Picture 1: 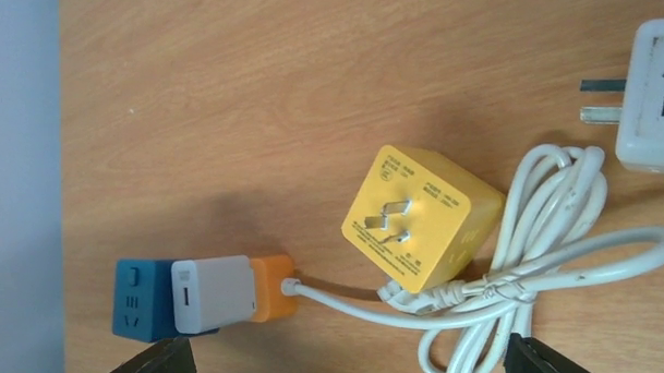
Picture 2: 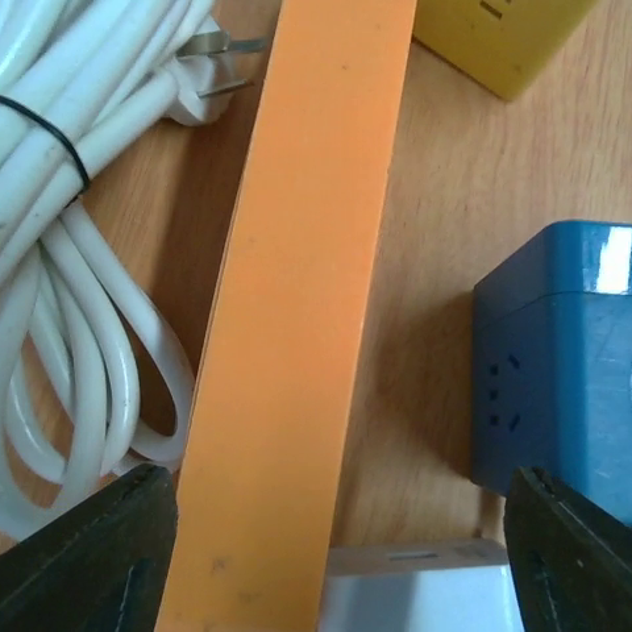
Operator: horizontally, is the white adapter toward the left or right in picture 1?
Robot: Left.
